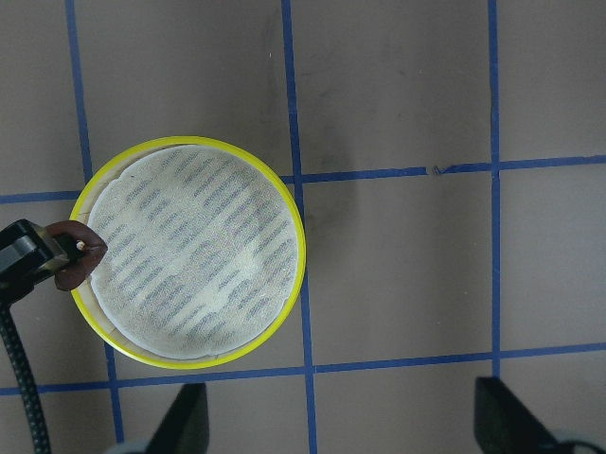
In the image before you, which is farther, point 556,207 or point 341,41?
point 556,207

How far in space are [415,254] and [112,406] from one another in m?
0.424

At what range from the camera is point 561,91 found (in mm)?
516

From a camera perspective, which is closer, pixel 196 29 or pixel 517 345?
pixel 196 29

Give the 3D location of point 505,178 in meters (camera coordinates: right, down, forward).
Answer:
(0.237, -0.055, 0.528)

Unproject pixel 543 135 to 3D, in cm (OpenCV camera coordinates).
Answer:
(28.1, -10.6, 52.2)

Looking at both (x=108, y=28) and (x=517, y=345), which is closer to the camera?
(x=108, y=28)

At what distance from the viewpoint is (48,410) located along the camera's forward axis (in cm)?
54.7

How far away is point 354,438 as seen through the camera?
22.28 inches

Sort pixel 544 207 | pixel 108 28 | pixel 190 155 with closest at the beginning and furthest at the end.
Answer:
pixel 190 155 < pixel 108 28 < pixel 544 207

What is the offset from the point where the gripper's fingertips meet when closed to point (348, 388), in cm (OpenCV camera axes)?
(4.0, 14.9, 39.7)

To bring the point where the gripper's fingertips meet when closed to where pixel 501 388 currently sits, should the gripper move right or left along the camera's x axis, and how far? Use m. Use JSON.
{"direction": "right", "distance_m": 0.048}

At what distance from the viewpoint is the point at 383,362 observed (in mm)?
554

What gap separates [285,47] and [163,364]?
36.5 cm

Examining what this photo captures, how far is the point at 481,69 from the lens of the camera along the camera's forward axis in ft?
1.673

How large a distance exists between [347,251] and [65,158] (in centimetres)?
34.8

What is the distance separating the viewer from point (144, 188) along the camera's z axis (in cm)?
42.9

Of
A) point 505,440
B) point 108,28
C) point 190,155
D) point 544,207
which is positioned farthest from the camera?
point 544,207

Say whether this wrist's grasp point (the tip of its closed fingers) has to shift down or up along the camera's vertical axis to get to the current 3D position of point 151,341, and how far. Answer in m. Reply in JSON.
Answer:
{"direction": "down", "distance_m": 0.058}

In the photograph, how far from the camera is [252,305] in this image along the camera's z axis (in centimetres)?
44.4

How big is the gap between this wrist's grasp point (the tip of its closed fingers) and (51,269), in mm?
209

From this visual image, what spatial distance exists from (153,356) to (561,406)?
515mm

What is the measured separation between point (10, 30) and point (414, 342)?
0.599m

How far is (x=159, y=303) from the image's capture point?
44.3cm

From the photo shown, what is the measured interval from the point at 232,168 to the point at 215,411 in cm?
32.2

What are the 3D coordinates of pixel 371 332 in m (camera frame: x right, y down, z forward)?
(0.079, 0.136, 0.548)

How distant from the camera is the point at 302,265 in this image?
0.411 meters
